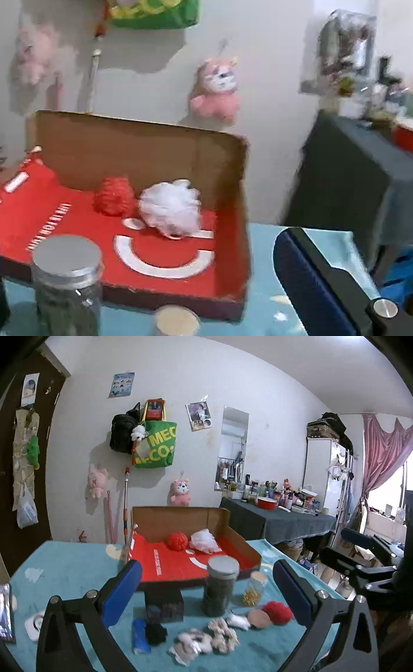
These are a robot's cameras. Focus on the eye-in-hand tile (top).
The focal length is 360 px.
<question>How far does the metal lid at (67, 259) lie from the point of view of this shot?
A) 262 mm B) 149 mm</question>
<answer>A</answer>
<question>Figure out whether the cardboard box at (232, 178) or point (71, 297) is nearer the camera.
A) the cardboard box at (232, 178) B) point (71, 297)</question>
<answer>B</answer>
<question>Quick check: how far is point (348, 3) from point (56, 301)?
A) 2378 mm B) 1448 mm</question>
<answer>B</answer>
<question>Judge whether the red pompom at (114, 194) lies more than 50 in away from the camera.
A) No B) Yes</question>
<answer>A</answer>
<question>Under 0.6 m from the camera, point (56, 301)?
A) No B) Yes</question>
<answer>B</answer>
